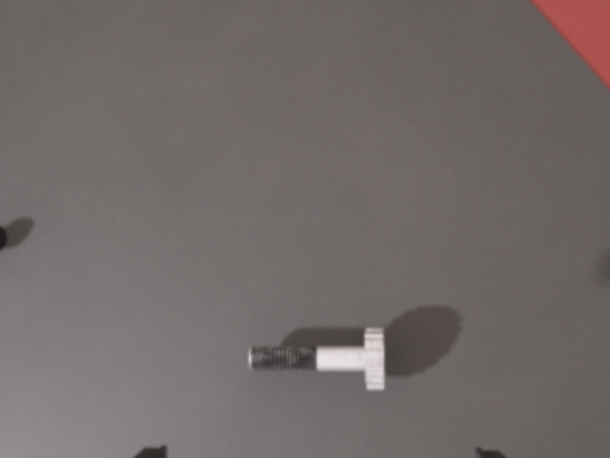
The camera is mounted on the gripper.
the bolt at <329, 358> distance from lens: 229 mm.
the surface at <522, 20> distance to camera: 273 mm.
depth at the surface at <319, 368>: 231 mm.
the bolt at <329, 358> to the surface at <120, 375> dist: 95 mm.
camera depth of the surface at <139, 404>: 253 mm.
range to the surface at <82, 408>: 256 mm.
